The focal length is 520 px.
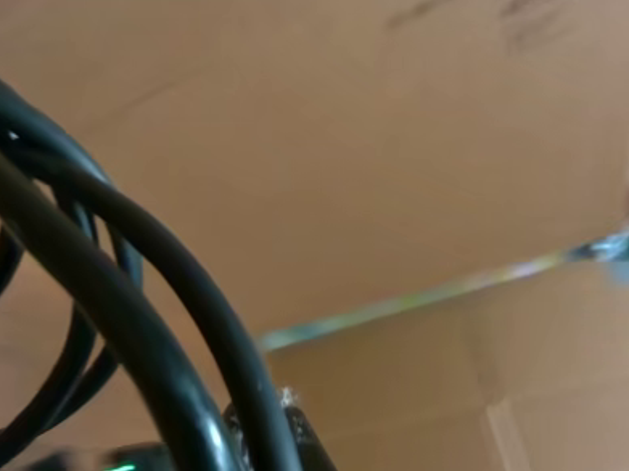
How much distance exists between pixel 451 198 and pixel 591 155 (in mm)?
183

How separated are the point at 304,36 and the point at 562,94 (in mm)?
310

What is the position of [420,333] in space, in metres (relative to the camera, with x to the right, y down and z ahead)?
(0.206, 0.193, 1.042)

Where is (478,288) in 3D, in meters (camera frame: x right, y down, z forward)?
(0.312, 0.102, 1.028)

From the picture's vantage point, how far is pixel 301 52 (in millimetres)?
502

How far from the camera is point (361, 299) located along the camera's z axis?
102.7cm

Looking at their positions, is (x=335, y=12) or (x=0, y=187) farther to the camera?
(x=335, y=12)

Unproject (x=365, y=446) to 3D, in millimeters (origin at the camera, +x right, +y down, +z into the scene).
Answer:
(97, 403, 1002)

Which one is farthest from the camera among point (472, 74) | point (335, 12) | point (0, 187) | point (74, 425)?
point (74, 425)

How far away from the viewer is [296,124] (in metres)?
0.584

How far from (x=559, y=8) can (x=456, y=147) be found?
0.192 m

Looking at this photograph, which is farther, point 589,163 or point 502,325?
point 502,325

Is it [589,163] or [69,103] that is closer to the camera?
[69,103]

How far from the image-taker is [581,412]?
2.893 feet

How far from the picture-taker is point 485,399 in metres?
0.949

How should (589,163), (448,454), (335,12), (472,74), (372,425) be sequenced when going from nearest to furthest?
(335,12), (472,74), (589,163), (448,454), (372,425)

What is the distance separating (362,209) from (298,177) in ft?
0.416

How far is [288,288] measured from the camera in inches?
37.08

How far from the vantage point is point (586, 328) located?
0.927 meters

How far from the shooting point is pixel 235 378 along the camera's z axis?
0.256 ft

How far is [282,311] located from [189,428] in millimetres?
972

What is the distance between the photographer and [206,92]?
0.522 metres

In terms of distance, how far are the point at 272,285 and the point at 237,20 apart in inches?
21.16
